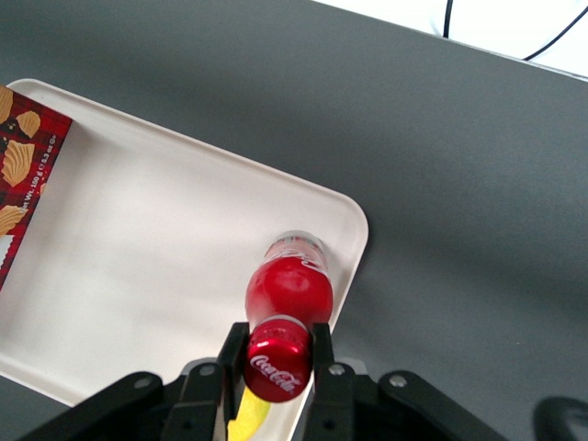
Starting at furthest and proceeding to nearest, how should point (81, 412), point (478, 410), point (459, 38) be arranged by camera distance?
point (459, 38), point (478, 410), point (81, 412)

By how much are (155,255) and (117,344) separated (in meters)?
0.09

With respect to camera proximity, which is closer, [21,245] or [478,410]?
[478,410]

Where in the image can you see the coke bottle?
[287, 312]

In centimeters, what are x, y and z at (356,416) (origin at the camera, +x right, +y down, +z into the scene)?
(1.4, 4.7, 8.5)

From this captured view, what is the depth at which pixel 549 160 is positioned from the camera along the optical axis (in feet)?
1.03

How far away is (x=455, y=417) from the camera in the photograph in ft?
0.28

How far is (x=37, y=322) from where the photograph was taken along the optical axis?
1.093 feet

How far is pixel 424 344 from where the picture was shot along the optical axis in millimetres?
311

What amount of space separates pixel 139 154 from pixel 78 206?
0.08m

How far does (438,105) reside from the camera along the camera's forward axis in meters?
0.32

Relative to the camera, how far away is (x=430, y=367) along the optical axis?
0.31 m

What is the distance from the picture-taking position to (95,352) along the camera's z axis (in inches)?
12.90

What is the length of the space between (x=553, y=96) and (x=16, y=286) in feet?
1.74

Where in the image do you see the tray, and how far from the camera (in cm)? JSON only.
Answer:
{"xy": [165, 257], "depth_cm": 32.9}

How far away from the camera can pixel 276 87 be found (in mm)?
331

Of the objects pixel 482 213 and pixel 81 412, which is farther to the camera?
pixel 482 213

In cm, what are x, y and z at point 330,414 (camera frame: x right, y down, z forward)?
(0.7, 4.4, 8.1)

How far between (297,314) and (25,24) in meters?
0.41
